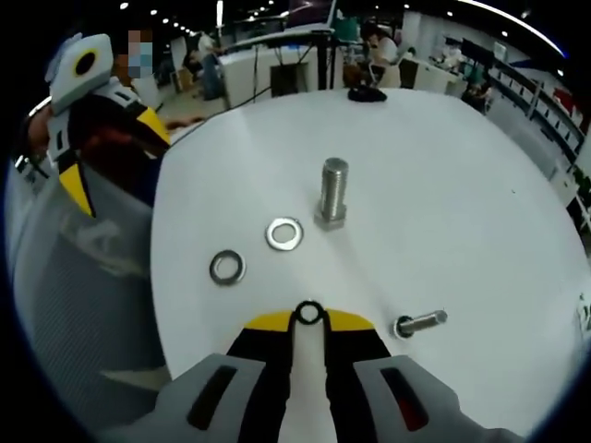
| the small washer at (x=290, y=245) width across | 34 mm. |
